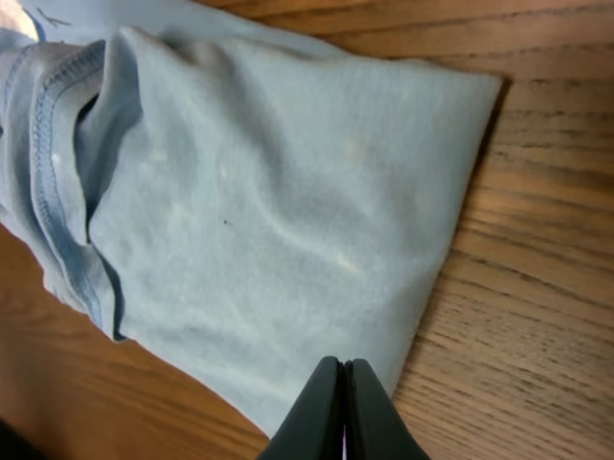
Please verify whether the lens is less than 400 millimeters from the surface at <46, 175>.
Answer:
yes
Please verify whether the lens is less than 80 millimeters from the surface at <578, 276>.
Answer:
no
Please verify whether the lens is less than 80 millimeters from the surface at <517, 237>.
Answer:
no
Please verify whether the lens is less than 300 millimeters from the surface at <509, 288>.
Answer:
yes
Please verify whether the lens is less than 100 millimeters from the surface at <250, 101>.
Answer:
no
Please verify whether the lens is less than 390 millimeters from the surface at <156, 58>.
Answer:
yes
